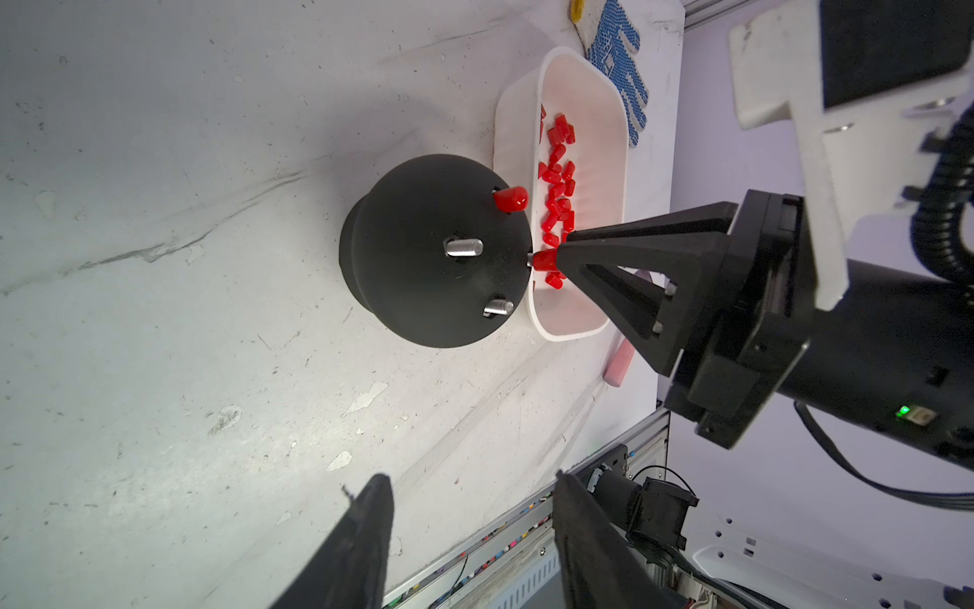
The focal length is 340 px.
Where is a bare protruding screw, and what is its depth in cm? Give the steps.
Pixel: (461, 248)
Edge pixels: (445, 247), (483, 247)
Size in the image = 483 - 445 = 38 px
True size ≈ 1.9 cm
Depth = focal length * true size / size in the image = 340 * 1.9 / 38 = 17.0 cm
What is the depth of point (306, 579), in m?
0.06
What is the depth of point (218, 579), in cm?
21.3
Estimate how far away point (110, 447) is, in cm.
17.6
